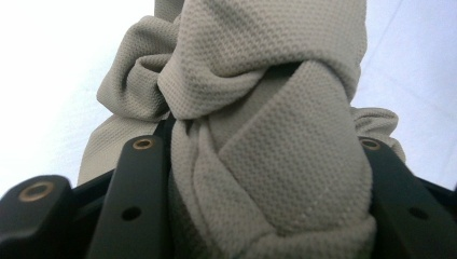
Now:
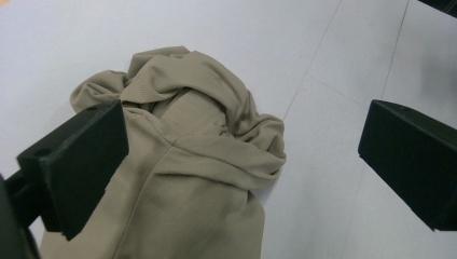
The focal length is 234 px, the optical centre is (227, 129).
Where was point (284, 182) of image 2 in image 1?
hidden
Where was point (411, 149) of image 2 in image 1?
on the gripper
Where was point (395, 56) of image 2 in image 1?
out of view
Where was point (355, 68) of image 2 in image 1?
[438, 54]
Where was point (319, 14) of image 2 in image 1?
out of view
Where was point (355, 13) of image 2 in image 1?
out of view
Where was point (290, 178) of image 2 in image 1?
hidden
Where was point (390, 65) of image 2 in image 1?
out of view
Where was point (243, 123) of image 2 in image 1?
hidden
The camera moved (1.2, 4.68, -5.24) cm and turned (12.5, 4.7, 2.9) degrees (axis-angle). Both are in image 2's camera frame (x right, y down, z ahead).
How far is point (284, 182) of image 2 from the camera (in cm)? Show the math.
Match in image 1: hidden, so can't triangulate
Depth by eye ≈ 20.9 cm
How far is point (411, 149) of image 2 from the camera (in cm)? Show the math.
Match in image 1: it moves with the camera, so can't triangulate
Depth by eye ≈ 7.0 cm
